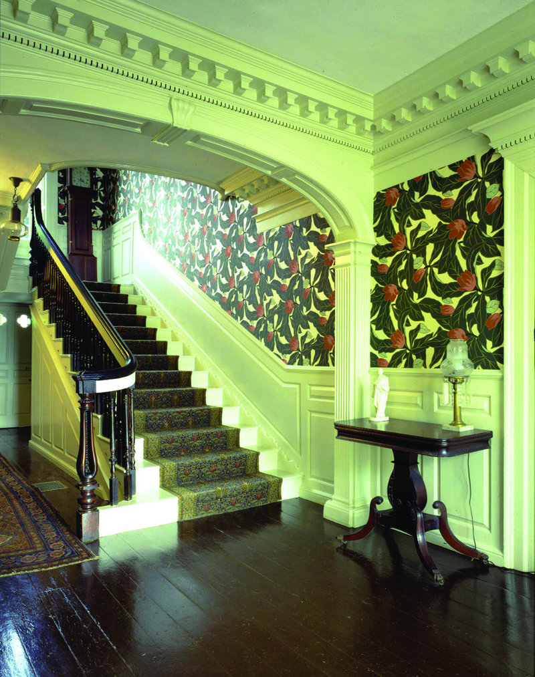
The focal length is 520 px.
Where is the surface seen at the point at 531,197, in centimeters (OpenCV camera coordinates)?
(152, -81, 297)

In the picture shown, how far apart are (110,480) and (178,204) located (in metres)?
4.08

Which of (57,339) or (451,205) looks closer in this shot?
(451,205)

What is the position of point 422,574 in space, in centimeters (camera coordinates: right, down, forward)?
(89, 136, 297)

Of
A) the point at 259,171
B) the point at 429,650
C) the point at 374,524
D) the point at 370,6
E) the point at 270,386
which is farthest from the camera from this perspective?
the point at 270,386

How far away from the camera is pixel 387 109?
3.63 metres

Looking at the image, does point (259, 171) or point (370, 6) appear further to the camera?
point (259, 171)

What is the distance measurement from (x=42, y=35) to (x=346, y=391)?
2.91m

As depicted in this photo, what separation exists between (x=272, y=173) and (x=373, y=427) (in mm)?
1896

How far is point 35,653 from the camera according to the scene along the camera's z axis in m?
2.12

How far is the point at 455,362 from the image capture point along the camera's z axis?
3127mm

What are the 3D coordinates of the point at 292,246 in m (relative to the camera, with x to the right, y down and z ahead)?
(0.23, -0.84, 4.74)

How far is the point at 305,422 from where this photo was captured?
15.1 feet

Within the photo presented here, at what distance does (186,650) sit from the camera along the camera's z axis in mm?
2162

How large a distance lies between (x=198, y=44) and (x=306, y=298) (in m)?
2.24

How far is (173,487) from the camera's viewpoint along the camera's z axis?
4.18 meters

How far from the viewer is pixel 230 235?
18.4 ft

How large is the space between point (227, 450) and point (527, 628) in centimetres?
298

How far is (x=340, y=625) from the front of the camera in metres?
2.38

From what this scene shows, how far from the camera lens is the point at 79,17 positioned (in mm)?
2541

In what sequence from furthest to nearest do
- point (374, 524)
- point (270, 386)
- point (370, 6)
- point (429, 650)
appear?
point (270, 386)
point (374, 524)
point (370, 6)
point (429, 650)

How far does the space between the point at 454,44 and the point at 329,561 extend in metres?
3.21

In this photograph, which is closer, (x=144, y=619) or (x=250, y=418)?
(x=144, y=619)
